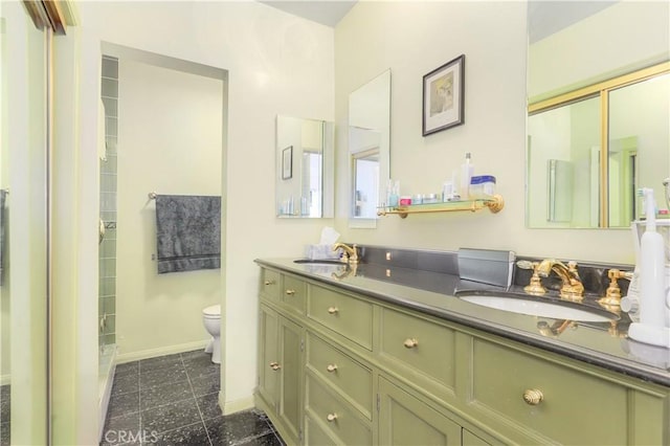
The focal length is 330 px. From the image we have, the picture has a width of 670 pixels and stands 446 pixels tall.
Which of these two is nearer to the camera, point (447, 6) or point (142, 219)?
point (447, 6)

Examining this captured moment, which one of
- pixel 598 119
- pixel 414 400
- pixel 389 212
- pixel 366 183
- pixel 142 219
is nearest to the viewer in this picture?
pixel 414 400

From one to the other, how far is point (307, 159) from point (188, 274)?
1617mm

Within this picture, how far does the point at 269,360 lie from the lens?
1.93m

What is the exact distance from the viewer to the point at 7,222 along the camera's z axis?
123cm

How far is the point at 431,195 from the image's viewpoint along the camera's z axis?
1.64 m

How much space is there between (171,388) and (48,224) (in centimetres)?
141

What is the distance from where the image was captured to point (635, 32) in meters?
1.02

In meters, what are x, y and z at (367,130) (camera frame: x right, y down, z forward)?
(0.21, -0.59, 2.13)

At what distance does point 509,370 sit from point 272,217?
1.76m

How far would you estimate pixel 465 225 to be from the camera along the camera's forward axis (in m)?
1.52

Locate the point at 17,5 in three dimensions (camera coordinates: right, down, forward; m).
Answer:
(-1.19, -0.81, 1.25)

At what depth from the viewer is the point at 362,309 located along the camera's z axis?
1.15m

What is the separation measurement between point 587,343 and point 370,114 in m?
1.77

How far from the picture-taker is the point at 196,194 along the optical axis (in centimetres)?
309

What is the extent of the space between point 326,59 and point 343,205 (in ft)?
3.60

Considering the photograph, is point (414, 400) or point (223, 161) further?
point (223, 161)

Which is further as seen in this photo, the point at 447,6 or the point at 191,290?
the point at 191,290

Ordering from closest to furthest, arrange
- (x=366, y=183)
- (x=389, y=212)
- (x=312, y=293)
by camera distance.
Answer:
(x=312, y=293)
(x=389, y=212)
(x=366, y=183)

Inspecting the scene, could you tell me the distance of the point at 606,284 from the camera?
102 cm

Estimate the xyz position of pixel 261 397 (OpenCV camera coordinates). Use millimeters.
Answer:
(-450, 1062, 2039)

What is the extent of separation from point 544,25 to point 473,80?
1.02 ft

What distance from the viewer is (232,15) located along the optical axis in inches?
83.0
